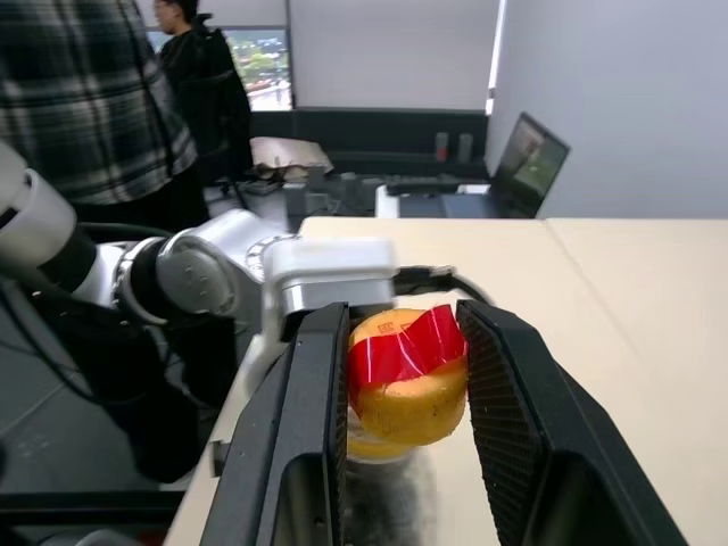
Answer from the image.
Nearer to camera: the spot at pixel <50, 71>, or the yellowish-orange cap at <407, 394>?
Answer: yellowish-orange cap at <407, 394>
the camera and the spot at pixel <100, 61> more than 100 centimetres apart?
Answer: nope
The spot at pixel <527, 463> vs the spot at pixel <145, 110>: is the first one nearer the camera?
Answer: yep
